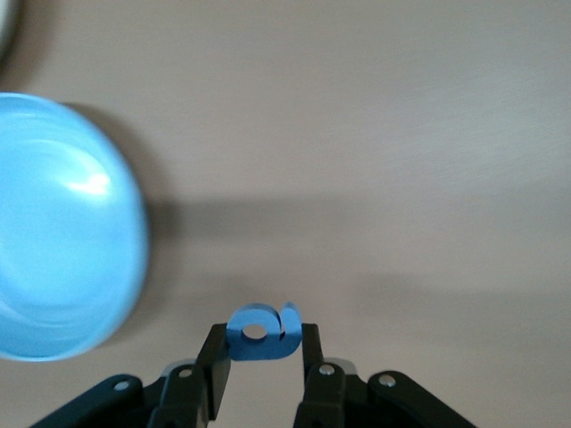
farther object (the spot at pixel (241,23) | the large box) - Large box not found.
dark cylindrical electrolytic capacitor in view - No.
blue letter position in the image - (260,332)
